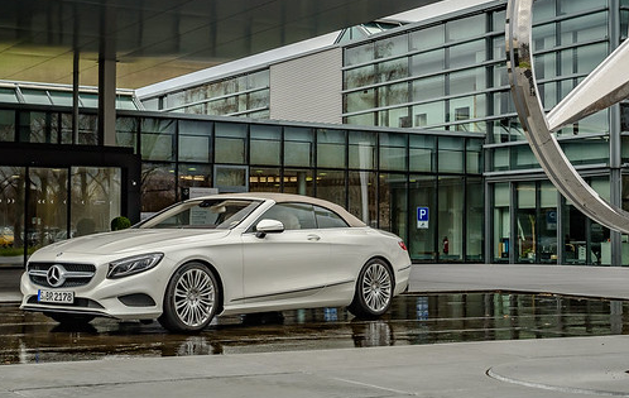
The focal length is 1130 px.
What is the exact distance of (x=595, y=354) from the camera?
403 inches

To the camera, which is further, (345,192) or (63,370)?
(345,192)

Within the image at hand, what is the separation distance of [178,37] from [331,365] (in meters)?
19.5

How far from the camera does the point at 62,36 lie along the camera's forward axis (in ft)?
90.3

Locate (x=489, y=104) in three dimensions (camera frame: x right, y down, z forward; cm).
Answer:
(628, -340, 4023)

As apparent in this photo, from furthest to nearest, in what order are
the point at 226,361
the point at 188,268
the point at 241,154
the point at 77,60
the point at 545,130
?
the point at 241,154
the point at 77,60
the point at 188,268
the point at 226,361
the point at 545,130

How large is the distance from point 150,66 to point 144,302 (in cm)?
2123

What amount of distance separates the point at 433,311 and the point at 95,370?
25.4 ft

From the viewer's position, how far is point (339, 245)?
13.9 m

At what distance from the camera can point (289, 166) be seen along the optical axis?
37.6 metres

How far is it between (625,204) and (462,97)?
8.03 meters

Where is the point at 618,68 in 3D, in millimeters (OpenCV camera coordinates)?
(2299, -983, 8428)

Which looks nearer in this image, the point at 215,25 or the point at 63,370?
the point at 63,370

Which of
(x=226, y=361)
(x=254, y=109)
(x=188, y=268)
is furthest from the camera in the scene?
(x=254, y=109)

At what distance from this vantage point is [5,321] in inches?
545

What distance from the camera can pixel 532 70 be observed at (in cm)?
826

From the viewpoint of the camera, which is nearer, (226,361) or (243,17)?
(226,361)

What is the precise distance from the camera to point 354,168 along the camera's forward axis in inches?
1528

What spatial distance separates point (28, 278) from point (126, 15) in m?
13.3

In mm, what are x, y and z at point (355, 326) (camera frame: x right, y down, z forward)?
(484, 1499, 13310)

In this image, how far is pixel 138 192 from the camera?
101 ft

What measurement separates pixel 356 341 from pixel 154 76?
24.2 metres

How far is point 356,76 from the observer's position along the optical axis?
4657 cm
